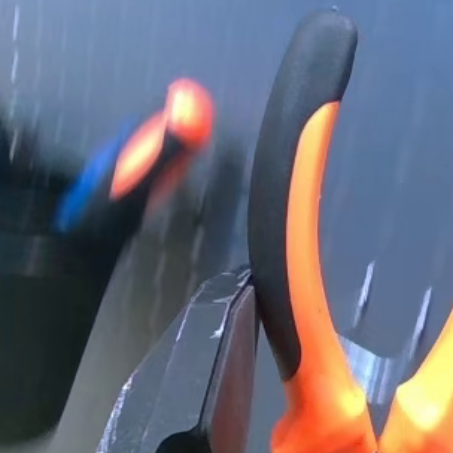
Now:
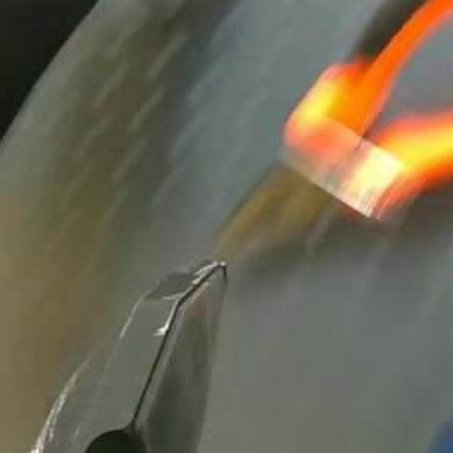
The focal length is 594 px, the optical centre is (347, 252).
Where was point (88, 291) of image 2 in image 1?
hidden
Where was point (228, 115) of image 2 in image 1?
hidden
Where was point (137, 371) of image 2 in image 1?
on the gripper
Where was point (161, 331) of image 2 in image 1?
on the gripper
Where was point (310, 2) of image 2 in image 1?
hidden
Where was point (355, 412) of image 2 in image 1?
out of view
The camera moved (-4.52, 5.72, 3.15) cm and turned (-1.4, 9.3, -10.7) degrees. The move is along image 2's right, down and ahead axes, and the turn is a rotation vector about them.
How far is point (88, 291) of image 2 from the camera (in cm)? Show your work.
In image 1: hidden, so can't triangulate
Depth by eye ≈ 30.0 cm
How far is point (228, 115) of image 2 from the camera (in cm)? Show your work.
In image 1: hidden, so can't triangulate
Depth by eye ≈ 25.1 cm
